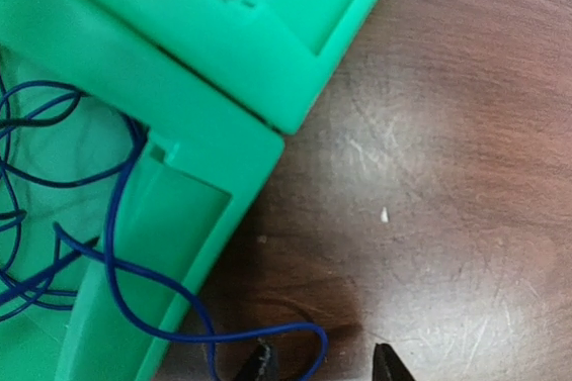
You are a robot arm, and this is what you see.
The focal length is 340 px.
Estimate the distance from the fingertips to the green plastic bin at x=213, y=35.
90 millimeters.
